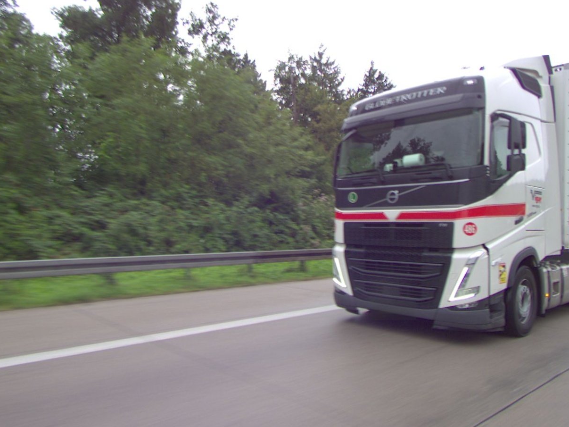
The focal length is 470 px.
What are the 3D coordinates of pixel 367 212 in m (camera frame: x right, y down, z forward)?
(1.25, -0.02, 7.23)

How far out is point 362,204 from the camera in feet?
24.0

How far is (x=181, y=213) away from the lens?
1606 centimetres

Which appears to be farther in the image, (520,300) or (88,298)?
(88,298)

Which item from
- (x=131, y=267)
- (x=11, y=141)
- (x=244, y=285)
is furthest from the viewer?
(x=11, y=141)

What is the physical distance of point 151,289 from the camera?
9639 millimetres

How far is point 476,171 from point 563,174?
2.81 metres

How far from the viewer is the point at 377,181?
710 cm

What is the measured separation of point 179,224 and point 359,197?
950 cm

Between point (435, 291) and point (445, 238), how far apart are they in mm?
692

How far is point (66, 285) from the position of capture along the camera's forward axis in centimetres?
954

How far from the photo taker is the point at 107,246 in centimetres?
1325

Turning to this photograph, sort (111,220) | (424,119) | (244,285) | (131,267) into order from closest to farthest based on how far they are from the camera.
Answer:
(424,119)
(131,267)
(244,285)
(111,220)

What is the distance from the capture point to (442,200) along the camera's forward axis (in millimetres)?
6354

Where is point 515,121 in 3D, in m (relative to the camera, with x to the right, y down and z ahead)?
(2.93, -1.12, 6.31)

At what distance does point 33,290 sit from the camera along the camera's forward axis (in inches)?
339

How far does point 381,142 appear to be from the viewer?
848cm

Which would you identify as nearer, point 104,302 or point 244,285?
point 104,302

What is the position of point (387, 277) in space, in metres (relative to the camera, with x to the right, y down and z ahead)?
(1.49, 0.90, 6.96)

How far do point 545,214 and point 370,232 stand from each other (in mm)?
2513

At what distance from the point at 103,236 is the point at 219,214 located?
545 cm

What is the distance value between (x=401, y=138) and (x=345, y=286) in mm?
2892
